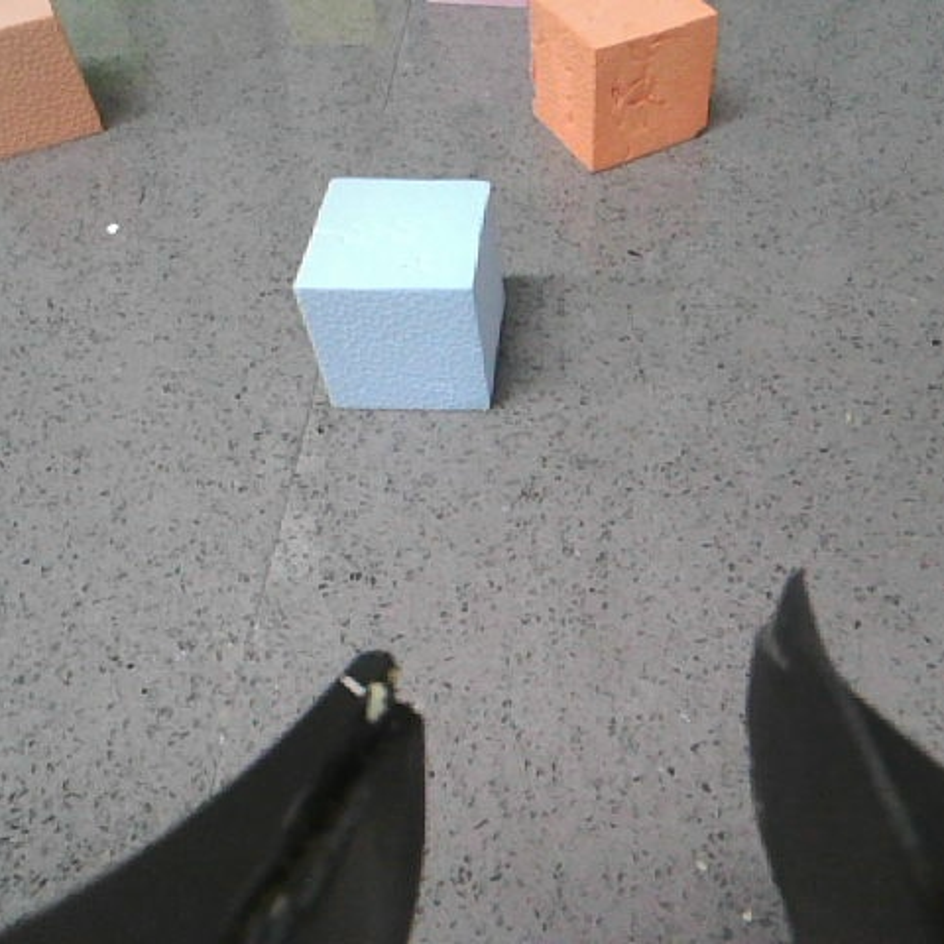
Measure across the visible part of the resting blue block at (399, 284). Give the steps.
Real span ≈ 8.2 cm
Edges: (399, 181), (399, 408)
Span in pixels = 408 - 181 = 227 px
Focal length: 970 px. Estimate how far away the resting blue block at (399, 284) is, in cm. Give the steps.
Depth = focal length * real span / span in pixels = 970 * 8.2 / 227 = 35.0 cm
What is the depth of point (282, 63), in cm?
52.3
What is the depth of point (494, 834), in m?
0.261
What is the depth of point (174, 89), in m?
0.509
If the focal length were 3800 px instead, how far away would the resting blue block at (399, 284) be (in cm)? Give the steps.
Depth = focal length * real span / span in pixels = 3800 * 8.2 / 227 = 137.3 cm
